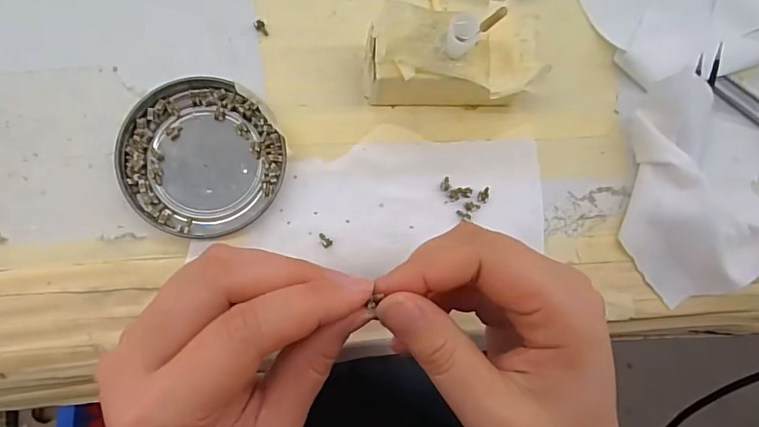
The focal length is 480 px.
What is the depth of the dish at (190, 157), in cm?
24.1
